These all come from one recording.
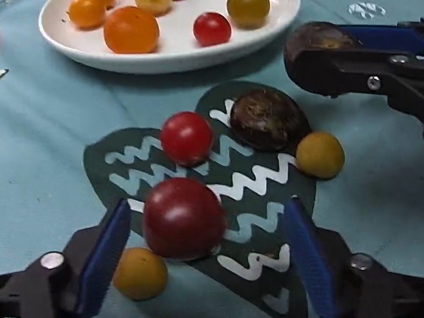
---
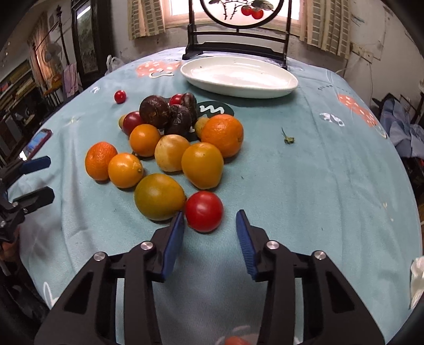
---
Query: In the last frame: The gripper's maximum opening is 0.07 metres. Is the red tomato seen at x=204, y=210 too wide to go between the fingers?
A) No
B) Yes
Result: A
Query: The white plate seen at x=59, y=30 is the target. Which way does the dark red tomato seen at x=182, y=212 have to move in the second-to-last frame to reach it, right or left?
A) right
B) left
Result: B
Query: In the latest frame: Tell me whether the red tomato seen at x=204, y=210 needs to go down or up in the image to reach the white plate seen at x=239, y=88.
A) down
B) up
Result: B
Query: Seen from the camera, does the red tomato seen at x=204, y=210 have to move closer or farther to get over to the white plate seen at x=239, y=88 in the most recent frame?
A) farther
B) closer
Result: A
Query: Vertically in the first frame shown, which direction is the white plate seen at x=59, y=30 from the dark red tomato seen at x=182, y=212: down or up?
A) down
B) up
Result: B
